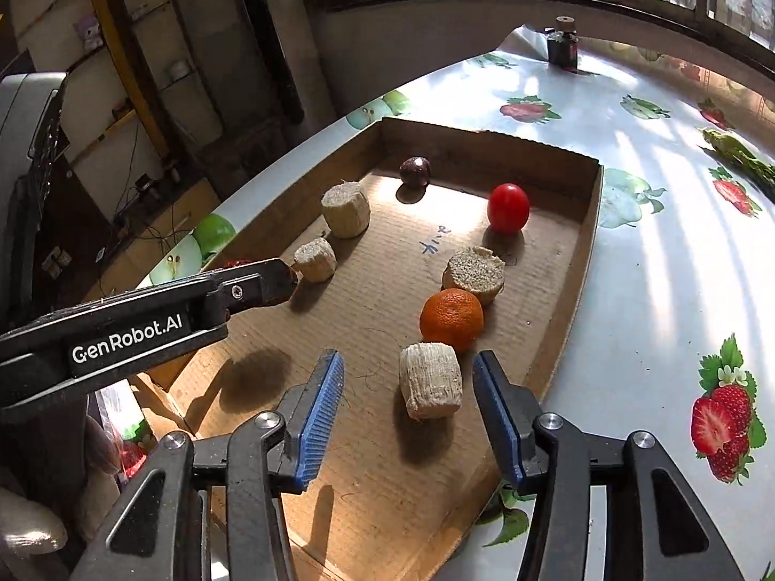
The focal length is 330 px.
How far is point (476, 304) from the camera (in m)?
0.154
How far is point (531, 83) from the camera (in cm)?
39.7
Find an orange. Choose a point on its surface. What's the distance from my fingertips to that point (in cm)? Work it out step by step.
Where the fingertips would meet: pixel (408, 362), depth ≈ 12.9 cm
Orange: pixel (451, 318), depth ≈ 14.9 cm
Ahead = object depth - fingertip depth = 14.9 - 12.9 = 2.0 cm
Right of the fingertips ≈ 2.0 cm
Down from the fingertips ≈ -1.5 cm
Total distance = √(ahead² + right² + down²) = √(2.0² + 2.0² + (-1.5)²) = 3.2 cm
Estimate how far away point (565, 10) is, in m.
0.776
